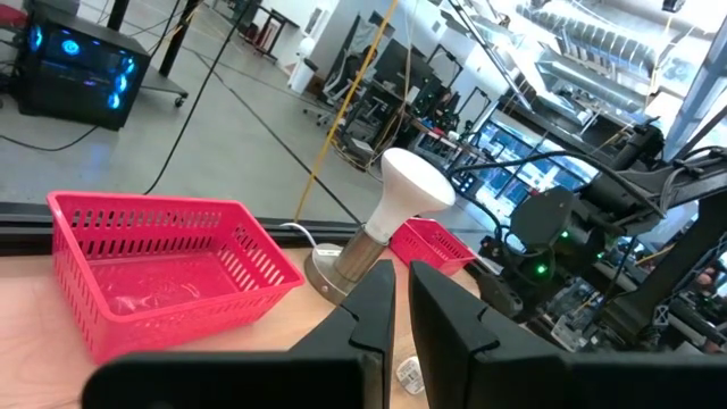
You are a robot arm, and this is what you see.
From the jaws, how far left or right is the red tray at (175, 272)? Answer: Best guess: 6.8 inches left.
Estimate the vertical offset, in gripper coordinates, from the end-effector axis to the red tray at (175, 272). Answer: The gripper's vertical error to the red tray at (175, 272), expressed in its own frame, is 3.9 inches down.
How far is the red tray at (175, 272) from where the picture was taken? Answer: The camera is 12.1 inches from the red tray at (175, 272).
